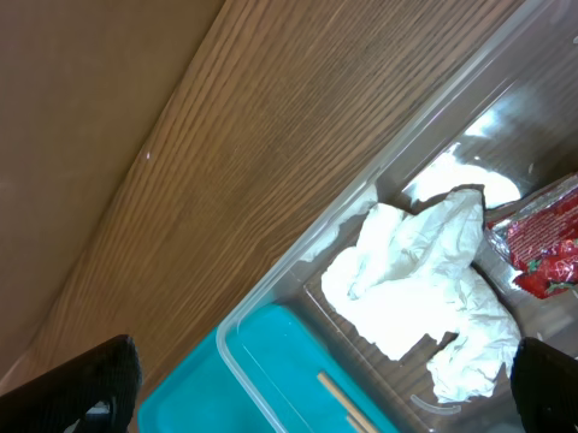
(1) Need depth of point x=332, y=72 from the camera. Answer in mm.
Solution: About 279 millimeters.
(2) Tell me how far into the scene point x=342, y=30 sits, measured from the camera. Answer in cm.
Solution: About 26.9 centimeters.
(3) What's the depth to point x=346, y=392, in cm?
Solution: About 33.0 centimeters.
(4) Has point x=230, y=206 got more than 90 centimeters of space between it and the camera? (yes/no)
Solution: No.
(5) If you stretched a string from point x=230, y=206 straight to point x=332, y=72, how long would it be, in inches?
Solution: About 5.8 inches.
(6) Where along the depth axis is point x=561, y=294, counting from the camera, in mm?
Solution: About 234 millimeters.
